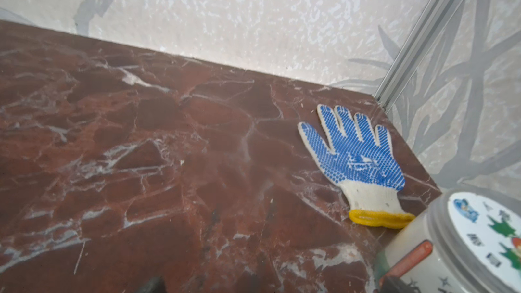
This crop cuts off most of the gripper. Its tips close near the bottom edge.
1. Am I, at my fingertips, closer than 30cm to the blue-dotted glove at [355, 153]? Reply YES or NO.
YES
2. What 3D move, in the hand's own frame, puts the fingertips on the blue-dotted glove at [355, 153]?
right 12.3cm, down 4.3cm, forward 21.8cm
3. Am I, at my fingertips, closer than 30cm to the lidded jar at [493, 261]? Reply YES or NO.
YES
